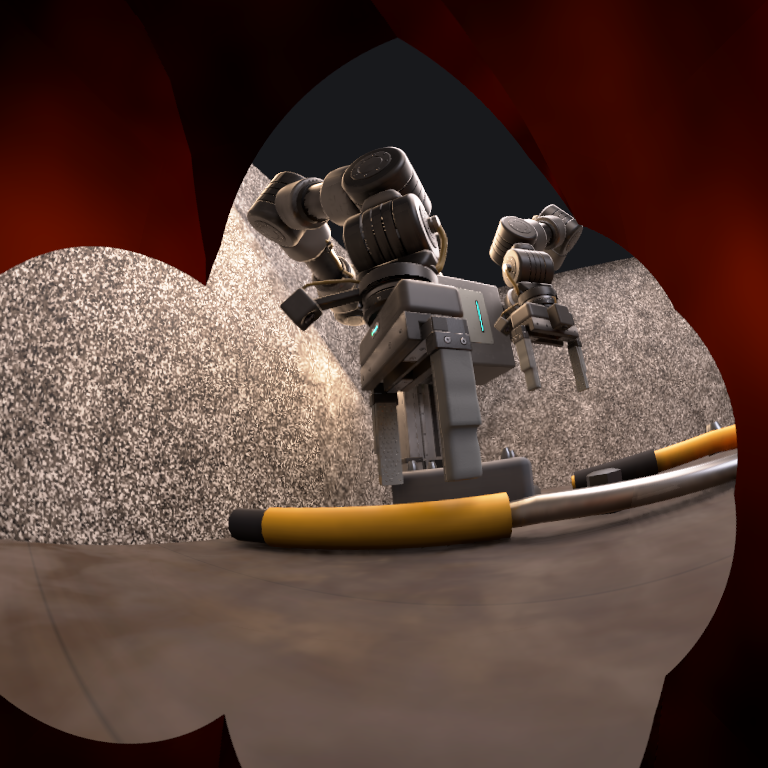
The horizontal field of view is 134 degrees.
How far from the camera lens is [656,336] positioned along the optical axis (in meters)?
1.30

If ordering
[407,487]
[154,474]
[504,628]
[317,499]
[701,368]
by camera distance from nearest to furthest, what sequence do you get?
1. [504,628]
2. [407,487]
3. [154,474]
4. [317,499]
5. [701,368]

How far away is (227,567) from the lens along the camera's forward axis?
0.13 meters

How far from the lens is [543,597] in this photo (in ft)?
0.24

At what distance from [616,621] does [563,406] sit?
166.5 cm

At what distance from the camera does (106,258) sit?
0.44m

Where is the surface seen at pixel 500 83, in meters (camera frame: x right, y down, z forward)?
(0.008, -0.020, 0.014)

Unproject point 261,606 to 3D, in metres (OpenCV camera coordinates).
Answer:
(-0.040, 0.073, 0.086)

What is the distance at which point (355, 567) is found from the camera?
0.460 feet

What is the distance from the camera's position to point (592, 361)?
1.45m

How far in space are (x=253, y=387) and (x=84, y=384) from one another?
1.401ft

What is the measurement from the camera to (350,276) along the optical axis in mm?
669

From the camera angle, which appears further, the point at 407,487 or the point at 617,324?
the point at 617,324

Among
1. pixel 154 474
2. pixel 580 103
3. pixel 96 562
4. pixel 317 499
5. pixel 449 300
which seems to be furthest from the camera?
pixel 317 499

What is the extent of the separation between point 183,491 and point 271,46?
0.69 meters

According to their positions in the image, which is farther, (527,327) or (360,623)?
(527,327)

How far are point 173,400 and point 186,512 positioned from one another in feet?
0.74

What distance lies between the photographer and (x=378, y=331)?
0.810 feet

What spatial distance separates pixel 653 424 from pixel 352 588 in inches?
69.11

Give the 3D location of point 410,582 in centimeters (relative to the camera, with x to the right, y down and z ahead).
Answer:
(1.0, 7.7, 11.1)

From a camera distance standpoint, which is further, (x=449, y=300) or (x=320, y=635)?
(x=449, y=300)

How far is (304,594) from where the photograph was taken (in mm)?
101

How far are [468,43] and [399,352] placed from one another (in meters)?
0.20
